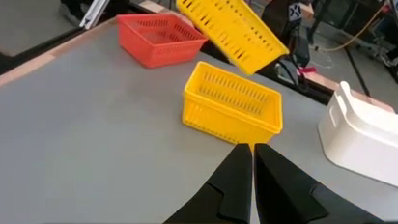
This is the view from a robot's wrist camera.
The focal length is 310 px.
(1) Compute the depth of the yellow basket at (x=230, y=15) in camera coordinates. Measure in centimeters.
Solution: 36.8 centimeters
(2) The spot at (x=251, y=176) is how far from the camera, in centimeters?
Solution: 8.3 centimeters
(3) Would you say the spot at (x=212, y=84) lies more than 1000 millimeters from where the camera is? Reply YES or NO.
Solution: NO
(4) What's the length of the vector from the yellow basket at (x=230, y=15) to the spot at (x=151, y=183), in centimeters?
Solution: 22.0 centimeters
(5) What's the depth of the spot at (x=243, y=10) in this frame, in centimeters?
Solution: 36.4 centimeters
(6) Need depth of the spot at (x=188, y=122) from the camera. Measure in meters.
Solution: 0.484 meters
